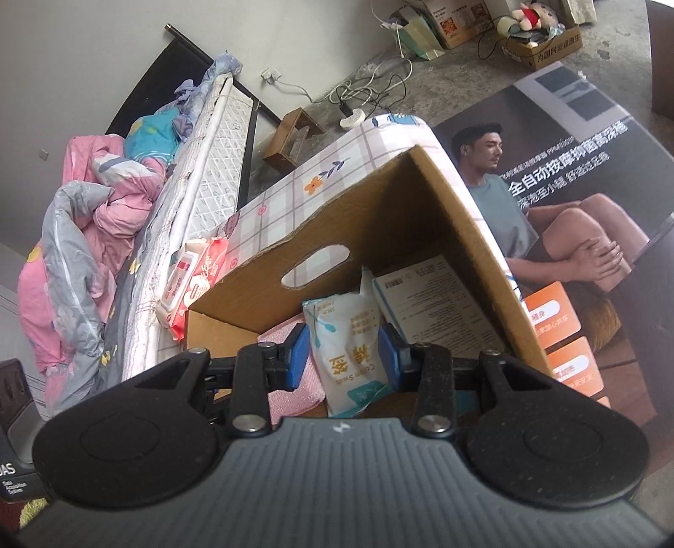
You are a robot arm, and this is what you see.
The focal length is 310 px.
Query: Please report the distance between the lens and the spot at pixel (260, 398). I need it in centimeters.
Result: about 6.5cm
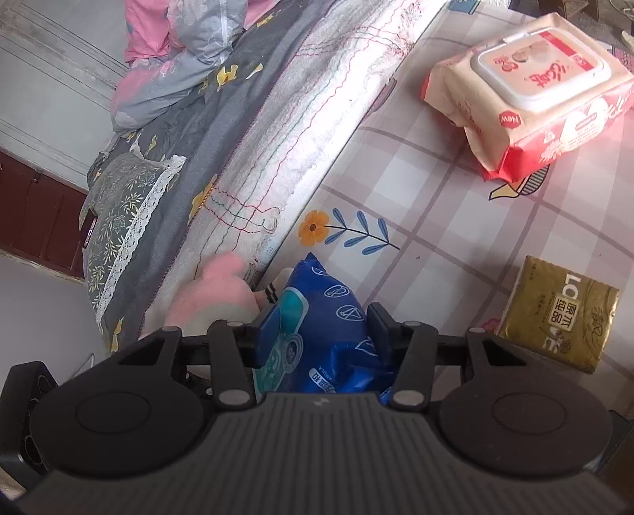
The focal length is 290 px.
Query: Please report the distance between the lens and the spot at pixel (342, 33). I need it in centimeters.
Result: about 29.4cm
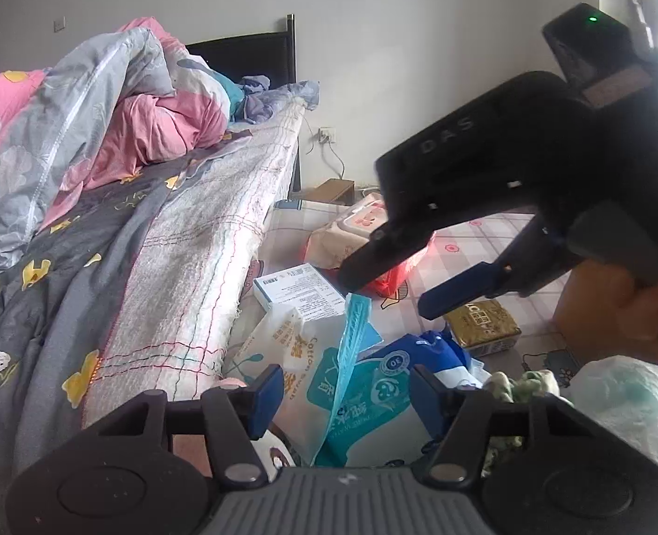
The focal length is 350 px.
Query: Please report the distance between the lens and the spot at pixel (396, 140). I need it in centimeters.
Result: about 174.3cm
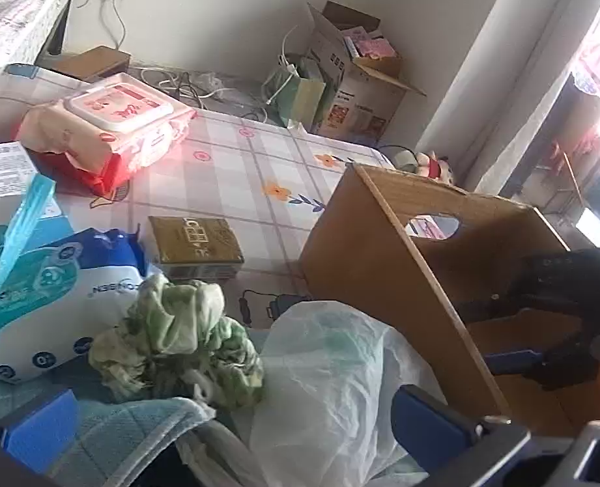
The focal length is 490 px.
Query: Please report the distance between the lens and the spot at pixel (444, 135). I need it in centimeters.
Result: about 170.0cm
